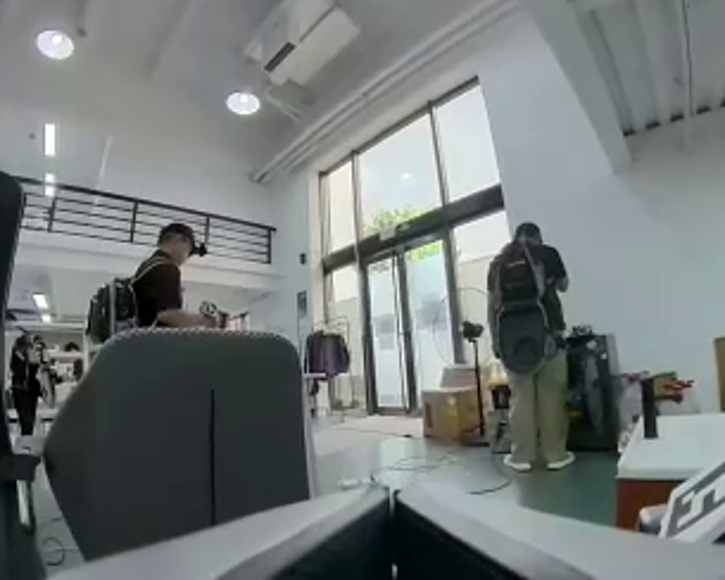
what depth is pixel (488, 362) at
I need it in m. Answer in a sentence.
Along the camera's viewing axis, pixel (488, 362) is 3.55 m out.
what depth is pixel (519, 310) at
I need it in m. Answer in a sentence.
Along the camera's viewing axis, pixel (519, 310) is 2.12 m out.
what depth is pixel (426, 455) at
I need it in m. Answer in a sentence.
Along the camera's viewing axis, pixel (426, 455) is 2.77 m out.
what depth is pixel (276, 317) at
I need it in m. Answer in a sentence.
Along the camera's viewing axis, pixel (276, 317) is 6.48 m out.
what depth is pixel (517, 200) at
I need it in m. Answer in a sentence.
Along the camera's viewing axis, pixel (517, 200) is 3.60 m out.
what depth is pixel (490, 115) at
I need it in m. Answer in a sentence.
Along the camera's viewing axis, pixel (490, 115) is 3.90 m out.
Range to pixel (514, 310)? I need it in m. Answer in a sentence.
The picture puts pixel (514, 310) at a depth of 2.13 m.
